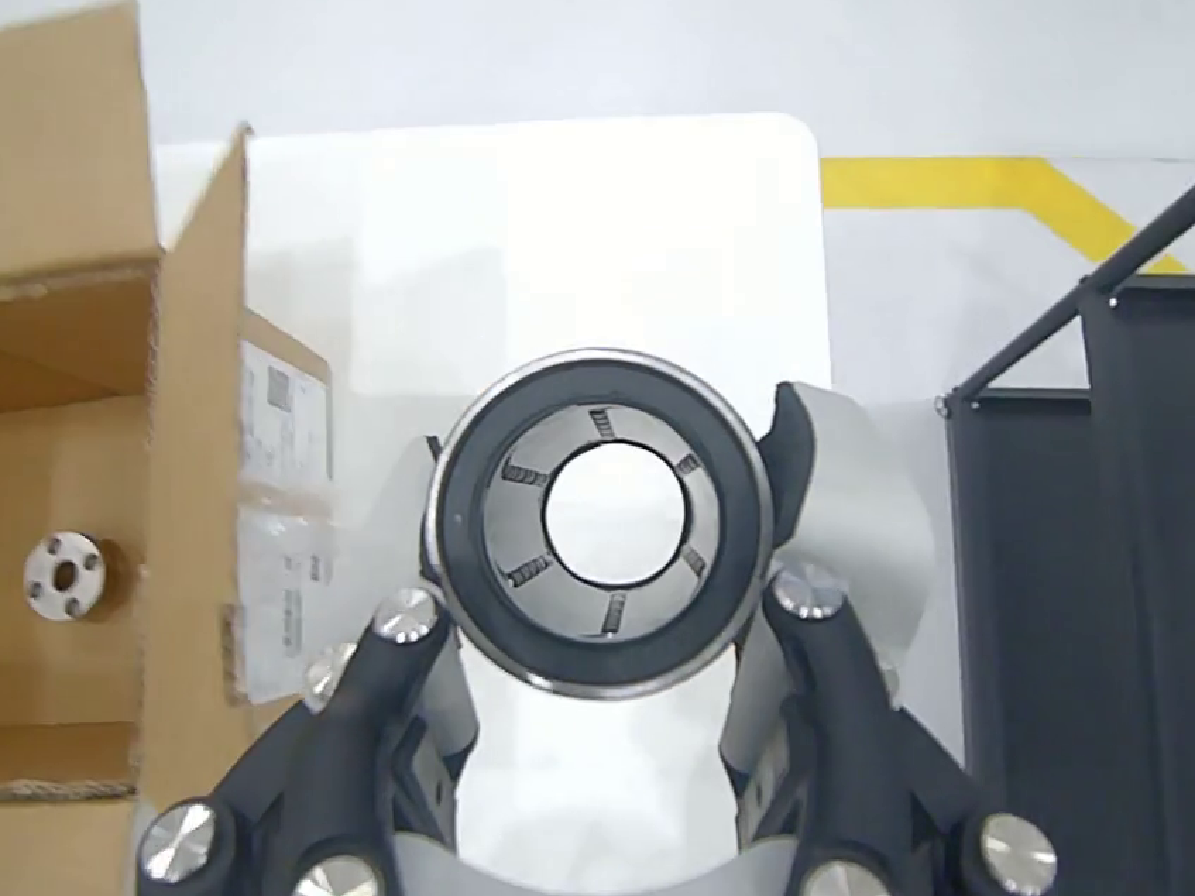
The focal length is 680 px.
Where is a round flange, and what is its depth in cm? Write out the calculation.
Pixel: (565, 631)
Edges: (565, 694), (633, 353)
Size in pixels = √((633 - 565)² + (694 - 353)²) = 348 px
Actual size ≈ 5.4 cm
Depth = focal length × actual size / size in pixels = 680 × 5.4 / 348 = 10.6 cm
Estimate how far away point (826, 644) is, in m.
0.082
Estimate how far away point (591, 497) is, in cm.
42.2
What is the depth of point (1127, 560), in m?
0.574
